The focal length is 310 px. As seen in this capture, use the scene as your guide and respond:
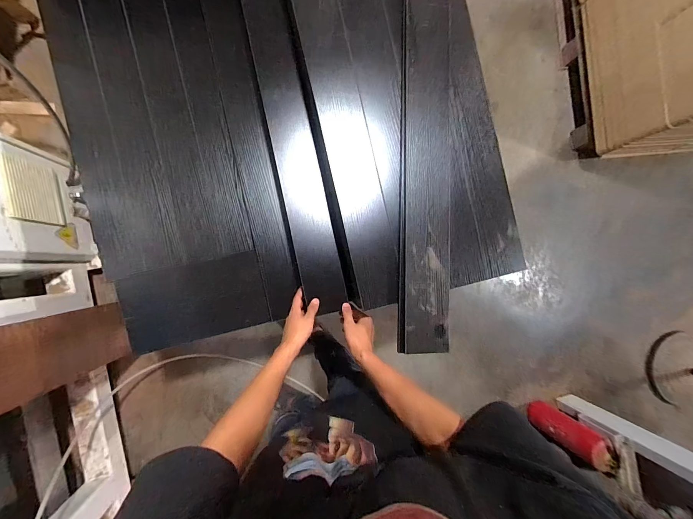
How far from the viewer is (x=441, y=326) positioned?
0.65 meters

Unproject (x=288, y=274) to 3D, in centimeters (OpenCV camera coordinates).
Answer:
(-14.8, 3.9, 78.9)

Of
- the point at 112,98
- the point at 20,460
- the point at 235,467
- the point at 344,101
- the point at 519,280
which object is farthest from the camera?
the point at 519,280

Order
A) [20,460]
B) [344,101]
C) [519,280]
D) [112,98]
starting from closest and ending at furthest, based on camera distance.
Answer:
[344,101] < [112,98] < [20,460] < [519,280]

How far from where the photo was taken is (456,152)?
27.22 inches

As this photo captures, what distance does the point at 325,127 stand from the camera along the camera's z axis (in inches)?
25.69

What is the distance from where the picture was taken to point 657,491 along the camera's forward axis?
1079 mm

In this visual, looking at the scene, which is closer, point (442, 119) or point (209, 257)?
point (442, 119)

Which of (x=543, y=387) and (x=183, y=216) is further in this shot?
(x=543, y=387)

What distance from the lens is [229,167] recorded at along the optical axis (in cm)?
81.1

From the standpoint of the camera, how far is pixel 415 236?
655mm

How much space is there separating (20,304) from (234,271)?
2.286 ft

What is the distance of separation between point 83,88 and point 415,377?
5.126ft

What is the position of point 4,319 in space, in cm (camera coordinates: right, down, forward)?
(-96.9, 17.0, 86.5)

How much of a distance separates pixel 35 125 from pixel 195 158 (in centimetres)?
107.0

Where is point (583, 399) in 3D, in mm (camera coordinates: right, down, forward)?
(1055, 624, 1359)

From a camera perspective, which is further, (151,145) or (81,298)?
(81,298)

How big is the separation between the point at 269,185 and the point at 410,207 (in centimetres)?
37.4

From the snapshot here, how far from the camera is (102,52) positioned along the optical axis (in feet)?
2.56

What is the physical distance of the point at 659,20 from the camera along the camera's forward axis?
3.871ft

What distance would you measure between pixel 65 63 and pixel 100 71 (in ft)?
0.27

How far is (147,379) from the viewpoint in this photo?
4.295 feet

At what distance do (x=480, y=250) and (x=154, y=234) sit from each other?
81.7cm
